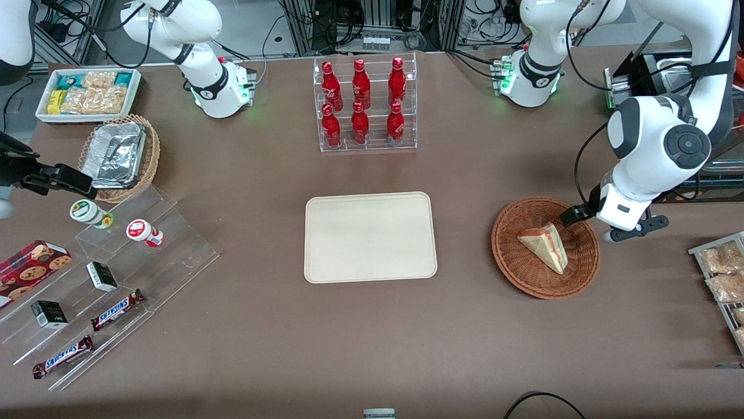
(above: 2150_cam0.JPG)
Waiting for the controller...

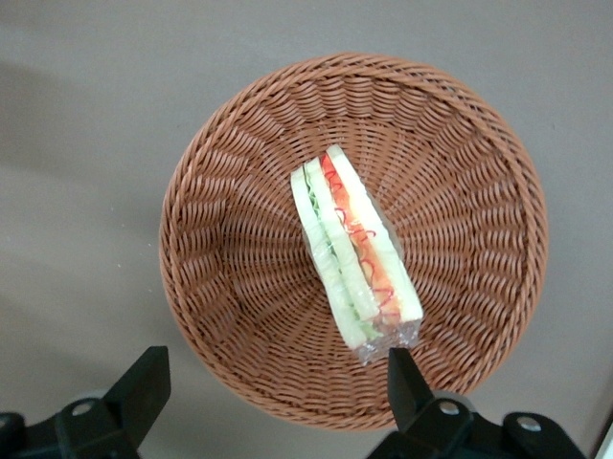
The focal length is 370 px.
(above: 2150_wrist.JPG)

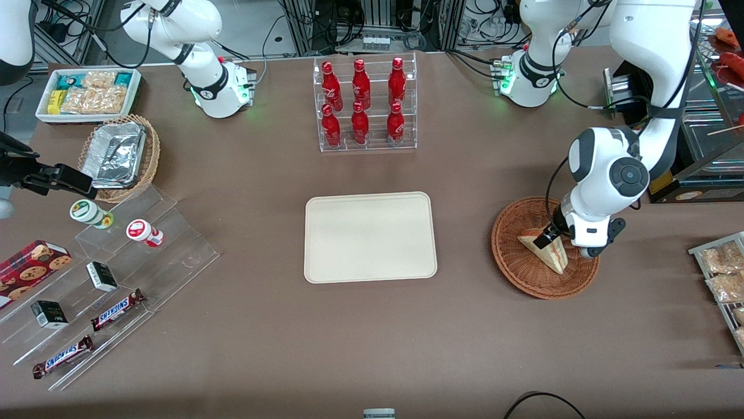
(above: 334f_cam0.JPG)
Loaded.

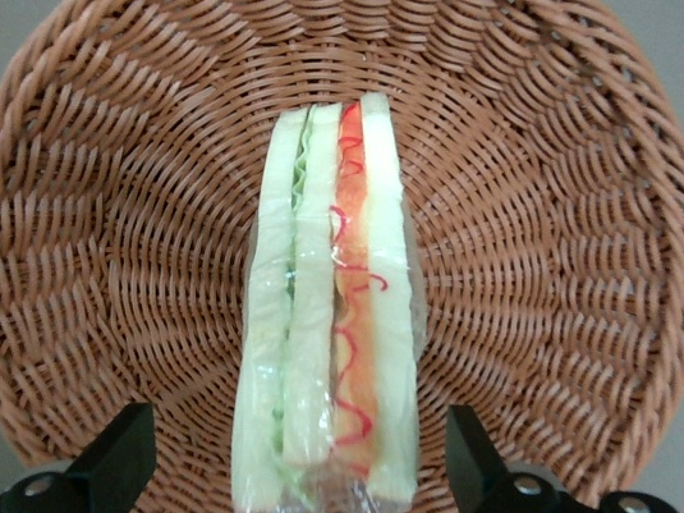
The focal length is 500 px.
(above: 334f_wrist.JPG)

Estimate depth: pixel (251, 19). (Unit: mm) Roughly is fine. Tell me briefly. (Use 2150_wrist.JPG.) Somewhere near 305 mm.
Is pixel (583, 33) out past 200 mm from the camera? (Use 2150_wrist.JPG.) Yes.
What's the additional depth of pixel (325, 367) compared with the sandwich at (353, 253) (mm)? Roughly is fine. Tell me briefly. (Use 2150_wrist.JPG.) 106 mm farther.
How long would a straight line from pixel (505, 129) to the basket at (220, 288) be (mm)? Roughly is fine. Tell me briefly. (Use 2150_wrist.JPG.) I get 254 mm.
